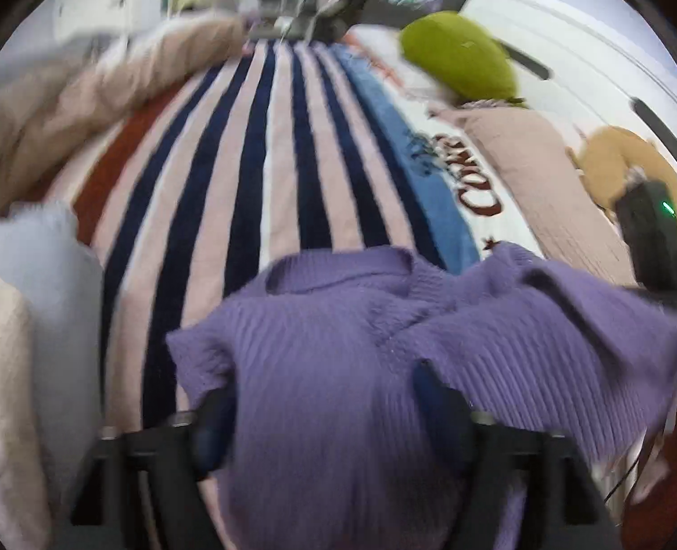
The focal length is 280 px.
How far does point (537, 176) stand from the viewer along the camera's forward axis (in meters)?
0.392

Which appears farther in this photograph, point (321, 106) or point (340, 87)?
point (340, 87)

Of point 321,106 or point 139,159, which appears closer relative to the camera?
point 139,159

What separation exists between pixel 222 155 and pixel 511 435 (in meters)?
0.398

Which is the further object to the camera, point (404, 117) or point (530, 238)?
point (404, 117)

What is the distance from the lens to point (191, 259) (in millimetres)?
236

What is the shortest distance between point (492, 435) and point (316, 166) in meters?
0.349

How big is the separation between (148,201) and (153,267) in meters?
0.101

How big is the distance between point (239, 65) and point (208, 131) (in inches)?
15.78

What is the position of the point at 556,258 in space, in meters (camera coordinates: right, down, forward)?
(0.339, -0.031, 0.331)

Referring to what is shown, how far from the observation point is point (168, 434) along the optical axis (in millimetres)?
63

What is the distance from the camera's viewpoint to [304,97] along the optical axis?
470 millimetres

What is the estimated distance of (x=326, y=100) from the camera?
0.479 m

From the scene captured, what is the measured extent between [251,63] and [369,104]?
1.240 feet

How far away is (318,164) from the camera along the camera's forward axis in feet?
1.144

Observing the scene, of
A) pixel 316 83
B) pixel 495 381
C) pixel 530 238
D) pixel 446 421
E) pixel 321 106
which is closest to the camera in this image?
pixel 446 421

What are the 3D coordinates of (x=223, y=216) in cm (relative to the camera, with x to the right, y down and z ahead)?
(-12.1, -6.3, 27.0)

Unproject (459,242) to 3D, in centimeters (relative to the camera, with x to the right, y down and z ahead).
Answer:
(15.4, -4.3, 32.7)

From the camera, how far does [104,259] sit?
210 mm

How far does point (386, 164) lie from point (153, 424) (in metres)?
0.419

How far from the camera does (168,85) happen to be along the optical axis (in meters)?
0.419

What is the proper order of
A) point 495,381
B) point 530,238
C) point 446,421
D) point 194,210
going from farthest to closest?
1. point 530,238
2. point 194,210
3. point 495,381
4. point 446,421

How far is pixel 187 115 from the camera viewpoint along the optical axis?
374 millimetres
